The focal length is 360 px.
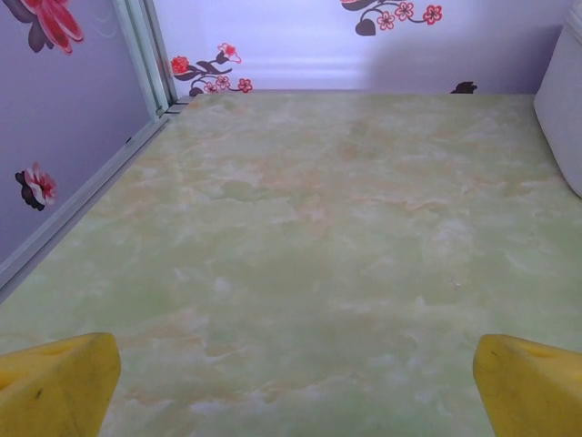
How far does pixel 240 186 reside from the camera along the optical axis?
0.297m

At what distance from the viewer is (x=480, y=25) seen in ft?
1.314

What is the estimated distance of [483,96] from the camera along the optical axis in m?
0.409

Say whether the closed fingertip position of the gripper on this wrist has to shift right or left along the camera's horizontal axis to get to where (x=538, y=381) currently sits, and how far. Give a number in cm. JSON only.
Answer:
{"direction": "right", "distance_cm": 4.9}

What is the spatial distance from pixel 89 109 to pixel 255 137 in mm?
195

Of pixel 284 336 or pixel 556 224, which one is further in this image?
pixel 556 224

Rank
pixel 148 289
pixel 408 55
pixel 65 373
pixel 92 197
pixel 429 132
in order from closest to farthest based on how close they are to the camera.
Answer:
pixel 65 373 < pixel 148 289 < pixel 92 197 < pixel 429 132 < pixel 408 55

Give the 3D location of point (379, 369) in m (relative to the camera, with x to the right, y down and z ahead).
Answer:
(0.042, 0.072, 0.170)

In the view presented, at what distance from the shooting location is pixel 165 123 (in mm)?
453

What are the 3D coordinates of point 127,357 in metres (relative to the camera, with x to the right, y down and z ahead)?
(-0.084, 0.072, 0.183)

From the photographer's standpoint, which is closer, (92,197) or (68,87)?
(92,197)

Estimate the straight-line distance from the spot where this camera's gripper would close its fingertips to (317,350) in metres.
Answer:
0.093

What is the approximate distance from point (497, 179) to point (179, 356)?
264 mm

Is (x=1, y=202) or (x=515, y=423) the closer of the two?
(x=515, y=423)

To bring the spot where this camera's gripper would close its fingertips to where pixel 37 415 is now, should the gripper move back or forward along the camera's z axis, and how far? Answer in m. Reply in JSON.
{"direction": "back", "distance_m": 0.028}

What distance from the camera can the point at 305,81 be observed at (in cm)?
47.4

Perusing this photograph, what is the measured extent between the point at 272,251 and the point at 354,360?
8.9 centimetres

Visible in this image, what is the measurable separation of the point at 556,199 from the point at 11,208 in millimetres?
446

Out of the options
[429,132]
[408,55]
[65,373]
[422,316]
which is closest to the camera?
[65,373]

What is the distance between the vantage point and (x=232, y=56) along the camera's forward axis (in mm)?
472

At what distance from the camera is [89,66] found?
1.284 feet

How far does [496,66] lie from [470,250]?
0.312 meters

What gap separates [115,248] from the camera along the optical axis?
0.812 ft

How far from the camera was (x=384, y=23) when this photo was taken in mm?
416

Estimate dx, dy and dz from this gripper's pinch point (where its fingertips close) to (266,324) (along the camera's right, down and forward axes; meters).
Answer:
(-0.014, 0.028, 0.098)

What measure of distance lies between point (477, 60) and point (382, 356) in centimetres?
39.8

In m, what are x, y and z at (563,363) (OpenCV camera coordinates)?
(0.056, 0.030, 0.073)
